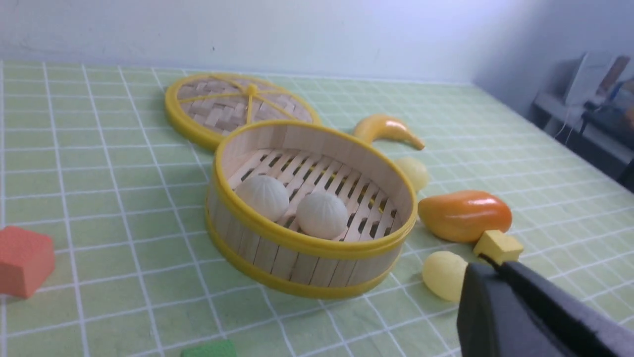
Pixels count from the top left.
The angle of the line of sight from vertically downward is 58°.
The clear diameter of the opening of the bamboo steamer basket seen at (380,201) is 0.204 m.
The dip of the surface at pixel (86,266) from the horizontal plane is 0°.
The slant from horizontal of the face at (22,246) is 2°.
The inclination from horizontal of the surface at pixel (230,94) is 7°.
